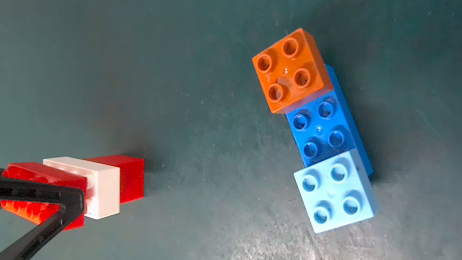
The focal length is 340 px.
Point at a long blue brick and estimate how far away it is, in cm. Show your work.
Position in the image: (323, 127)
Edges: (296, 141), (352, 118)
Apparent size = sqrt((352 - 296)^2 + (141 - 118)^2) = 61 px
Actual size: about 3.3 cm
Distance from the camera = focal length * actual size / apparent size = 340 * 3.3 / 61 = 18.4 cm
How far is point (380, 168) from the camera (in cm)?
19.6
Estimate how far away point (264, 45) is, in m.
0.23
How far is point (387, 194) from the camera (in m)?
0.20
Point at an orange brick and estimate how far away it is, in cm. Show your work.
Position in the image: (290, 67)
Edges: (261, 83), (321, 58)
Apparent size = sqrt((321 - 261)^2 + (83 - 58)^2) = 65 px
Actual size: about 3.4 cm
Distance from the camera = focal length * actual size / apparent size = 340 * 3.4 / 65 = 17.8 cm
